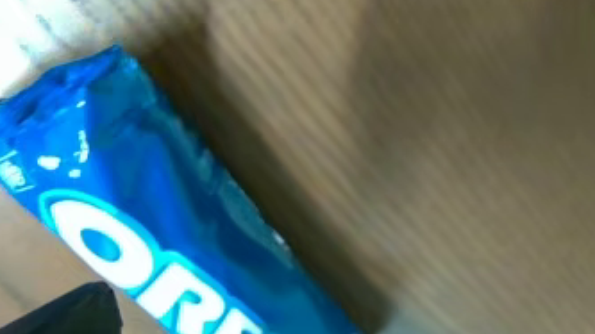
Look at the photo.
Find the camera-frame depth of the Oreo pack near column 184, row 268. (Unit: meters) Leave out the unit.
0.164
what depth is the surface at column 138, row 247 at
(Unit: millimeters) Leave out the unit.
159
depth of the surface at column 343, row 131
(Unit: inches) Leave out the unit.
7.7
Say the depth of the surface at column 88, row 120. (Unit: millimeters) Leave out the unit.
147
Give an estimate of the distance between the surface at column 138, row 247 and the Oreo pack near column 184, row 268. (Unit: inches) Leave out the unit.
0.5
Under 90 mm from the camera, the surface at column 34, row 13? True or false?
false
